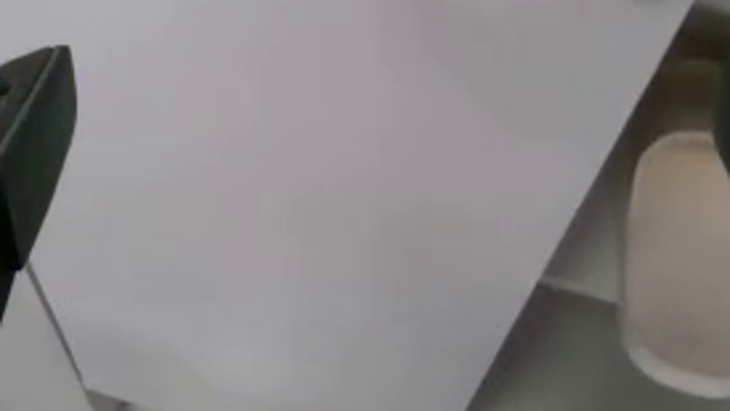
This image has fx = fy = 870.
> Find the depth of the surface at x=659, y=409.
It's about 70.2 centimeters away.
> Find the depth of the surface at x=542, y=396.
It's about 70.4 centimeters away.
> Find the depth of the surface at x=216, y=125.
It's about 33.9 centimeters away.
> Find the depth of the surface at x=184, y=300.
It's about 48.9 centimeters away.
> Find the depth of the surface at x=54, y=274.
It's about 50.4 centimeters away.
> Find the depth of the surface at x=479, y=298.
It's about 39.9 centimeters away.
